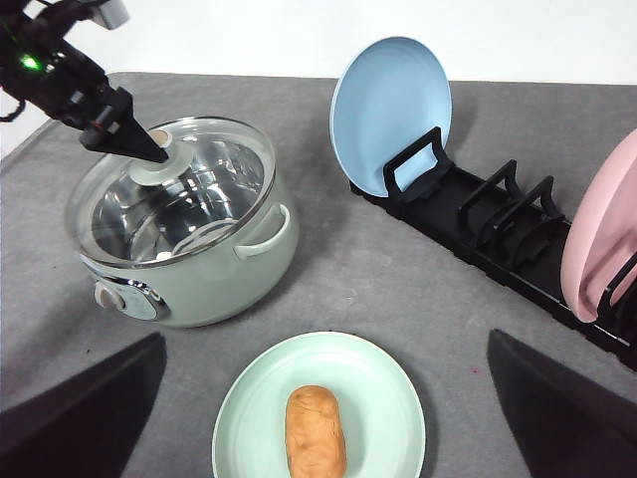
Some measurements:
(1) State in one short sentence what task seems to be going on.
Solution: A robot seems to be handling the lid of a pot, perhaps to cook or serve the food on the plate.
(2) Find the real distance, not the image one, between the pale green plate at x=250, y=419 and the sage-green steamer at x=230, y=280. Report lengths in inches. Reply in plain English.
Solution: Measured in 3D, the distance from the pale green plate at x=250, y=419 to the sage-green steamer at x=230, y=280 is 5.6in.
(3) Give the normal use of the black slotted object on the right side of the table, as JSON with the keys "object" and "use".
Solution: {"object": "dish rack", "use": "holding plates upright"}
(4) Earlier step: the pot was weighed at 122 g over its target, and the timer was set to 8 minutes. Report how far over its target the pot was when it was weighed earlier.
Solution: 122 g
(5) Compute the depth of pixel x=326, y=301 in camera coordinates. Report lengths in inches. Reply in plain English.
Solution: The camera is separated from pixel x=326, y=301 by 21.4in.
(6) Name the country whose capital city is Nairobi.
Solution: Kenya
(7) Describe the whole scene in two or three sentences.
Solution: On a dark grey tabletop there is a pale pot with a clear lid, and a black robot gripper is at the lid's knob. A brown, elongated food item lies on a pale green plate near the front. To the right, a black rack holds a light blue plate and a pink dish.
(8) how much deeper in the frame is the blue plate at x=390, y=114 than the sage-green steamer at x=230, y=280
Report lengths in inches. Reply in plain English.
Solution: The additional distance from the camera to the blue plate at x=390, y=114, beyond the sage-green steamer at x=230, y=280, is 4.8in.
